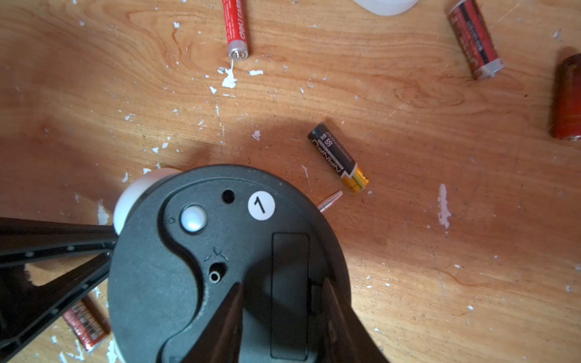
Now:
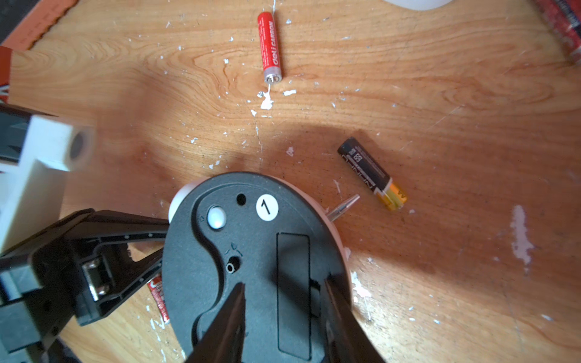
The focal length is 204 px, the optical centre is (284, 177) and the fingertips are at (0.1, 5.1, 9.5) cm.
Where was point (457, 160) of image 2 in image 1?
[404, 148]
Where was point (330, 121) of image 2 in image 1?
[298, 107]
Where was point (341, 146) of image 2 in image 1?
[312, 132]
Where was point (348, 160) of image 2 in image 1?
[319, 145]
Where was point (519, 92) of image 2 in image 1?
[444, 96]
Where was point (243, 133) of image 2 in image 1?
[199, 112]
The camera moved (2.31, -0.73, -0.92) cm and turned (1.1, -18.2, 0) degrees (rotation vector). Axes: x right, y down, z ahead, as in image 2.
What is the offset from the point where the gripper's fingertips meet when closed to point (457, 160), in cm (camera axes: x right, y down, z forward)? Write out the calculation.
In image 1: (404, 148)
Lens distortion: small
Without the rotation = (404, 148) rotated by (-1.1, 18.2, 0) degrees = (515, 144)
Parallax in x = 515 − 457 = 58 px
Pixels from centre = 515 − 284 = 231 px
Depth = (focal length × move right − pixels from centre × move ahead) ÷ parallax = (204 × 2.31 − 231 × (-0.92)) ÷ 58 = (471.24 − (-212.52)) ÷ 58 = 683.76 ÷ 58 = 11.8 cm
Right of the camera = (x − centre x) × depth ÷ focal length = (457 − 284) × 11.8 ÷ 204 = 10.0 cm
Down from the camera = (y − centre y) × depth ÷ focal length = (160 − 177) × 11.8 ÷ 204 = -1.0 cm
From the fingertips = (right, down, depth) − fingertips = (10.0, -1.0, 11.8) − (0.1, 5.1, 9.5) = (9.9, -6.1, 2.3) cm
Would the fingertips close on that exact spot? no
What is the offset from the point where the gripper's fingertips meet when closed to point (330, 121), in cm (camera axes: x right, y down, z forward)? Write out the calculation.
In image 1: (298, 107)
Lens distortion: small
Without the rotation = (298, 107) rotated by (-1.1, 18.2, 0) degrees = (367, 106)
Parallax in x = 367 − 330 = 37 px
Pixels from centre = 367 − 284 = 83 px
Depth = (focal length × move right − pixels from centre × move ahead) ÷ parallax = (204 × 2.31 − 83 × (-0.92)) ÷ 37 = (471.24 − (-76.36)) ÷ 37 = 547.6 ÷ 37 = 14.8 cm
Right of the camera ≈ 3.4 cm
Down from the camera ≈ -3.8 cm
From the fingertips = (right, down, depth) − fingertips = (3.4, -3.8, 14.8) − (0.1, 5.1, 9.5) = (3.3, -8.9, 5.3) cm
Would the fingertips close on that exact spot? no
